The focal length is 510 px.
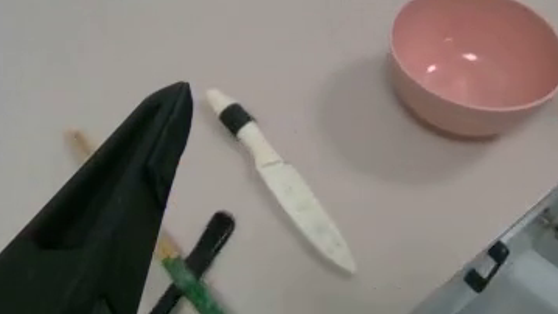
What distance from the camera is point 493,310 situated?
3.519 feet

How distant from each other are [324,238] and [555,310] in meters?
0.955

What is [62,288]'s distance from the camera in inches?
3.02

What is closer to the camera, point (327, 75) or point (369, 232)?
point (369, 232)

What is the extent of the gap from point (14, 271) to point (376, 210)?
1.060ft

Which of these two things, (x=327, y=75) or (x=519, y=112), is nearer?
(x=519, y=112)

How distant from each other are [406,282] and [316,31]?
0.288 metres

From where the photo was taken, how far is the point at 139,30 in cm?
53.8

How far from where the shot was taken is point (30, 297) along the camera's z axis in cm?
7.6

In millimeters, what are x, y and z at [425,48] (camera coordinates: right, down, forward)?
(137, -102, 457)

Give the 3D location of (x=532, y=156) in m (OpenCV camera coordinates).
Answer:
(0.215, 0.000, 0.404)

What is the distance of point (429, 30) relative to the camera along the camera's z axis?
45.3cm

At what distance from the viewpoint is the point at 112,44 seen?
526mm

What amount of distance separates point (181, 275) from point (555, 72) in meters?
0.325

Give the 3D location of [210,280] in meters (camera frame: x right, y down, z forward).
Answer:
(-0.046, 0.084, 0.359)

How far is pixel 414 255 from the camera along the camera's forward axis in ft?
1.171

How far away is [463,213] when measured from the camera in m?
0.375

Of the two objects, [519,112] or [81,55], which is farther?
[81,55]

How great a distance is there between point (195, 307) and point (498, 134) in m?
0.284

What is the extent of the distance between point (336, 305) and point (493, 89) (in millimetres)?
250

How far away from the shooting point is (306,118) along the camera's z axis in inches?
17.59
